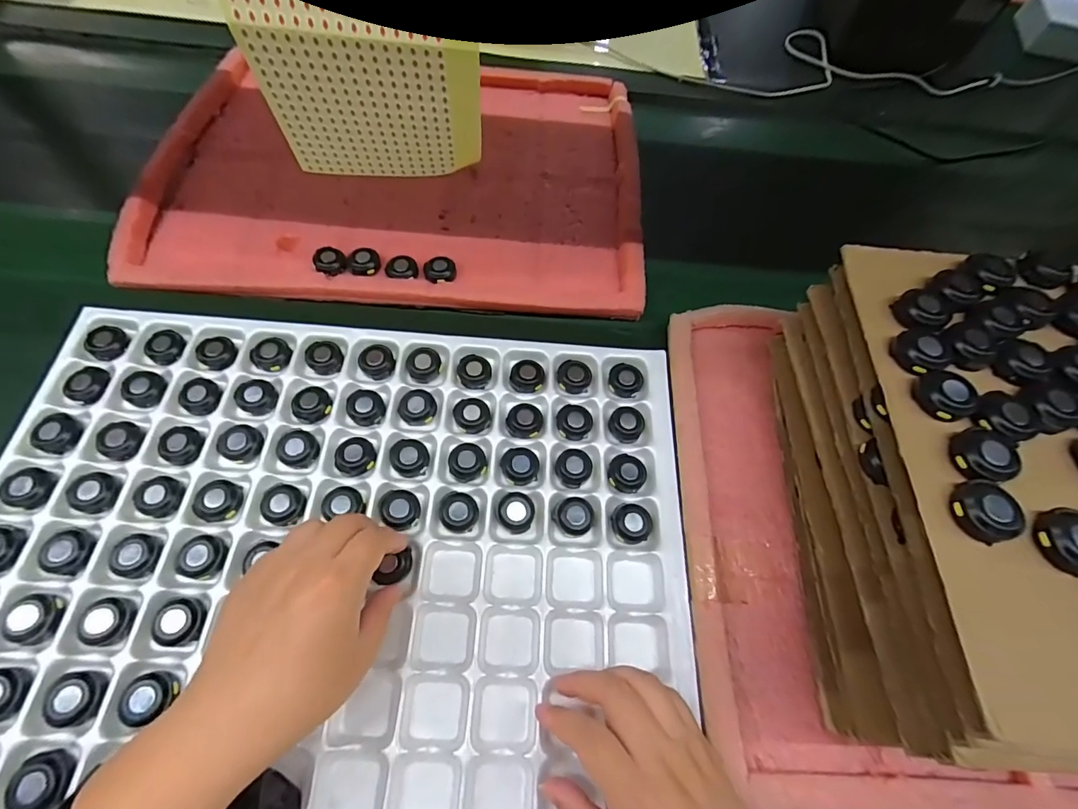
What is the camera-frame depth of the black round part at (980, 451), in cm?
25.5
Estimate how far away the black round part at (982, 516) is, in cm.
24.1
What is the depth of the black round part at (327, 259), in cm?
45.3
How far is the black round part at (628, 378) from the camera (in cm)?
41.4
